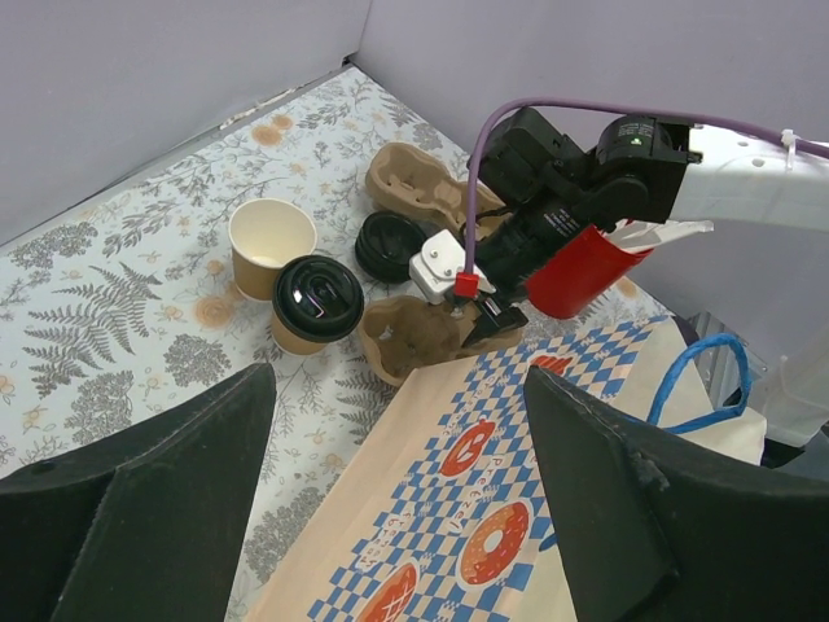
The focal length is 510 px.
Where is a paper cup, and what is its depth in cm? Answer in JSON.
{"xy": [272, 232], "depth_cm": 52.9}
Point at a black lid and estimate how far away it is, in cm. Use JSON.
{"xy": [317, 294], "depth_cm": 47.1}
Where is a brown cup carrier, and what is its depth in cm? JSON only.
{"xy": [409, 184], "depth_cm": 71.4}
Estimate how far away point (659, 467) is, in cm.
7.6
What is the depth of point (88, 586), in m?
0.065
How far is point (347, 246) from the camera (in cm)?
65.3
